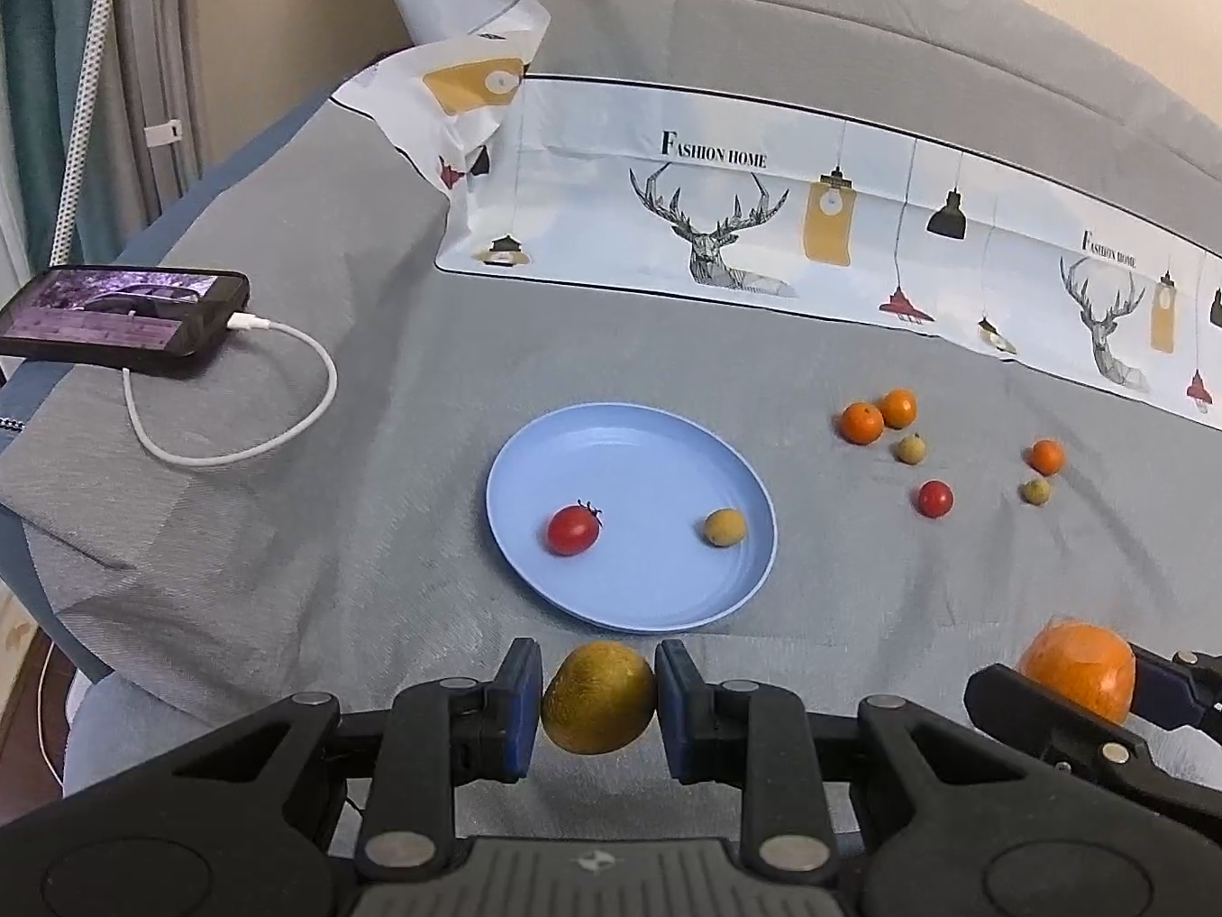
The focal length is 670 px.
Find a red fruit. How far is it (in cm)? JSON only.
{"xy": [573, 530], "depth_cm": 41.9}
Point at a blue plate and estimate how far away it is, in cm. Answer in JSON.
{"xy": [658, 473], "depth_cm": 48.5}
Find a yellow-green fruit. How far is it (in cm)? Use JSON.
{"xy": [598, 701], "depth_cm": 13.4}
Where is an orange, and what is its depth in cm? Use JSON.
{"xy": [1083, 661], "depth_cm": 13.8}
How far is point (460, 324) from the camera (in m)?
0.586
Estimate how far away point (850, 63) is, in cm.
62.3
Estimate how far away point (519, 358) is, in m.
0.565
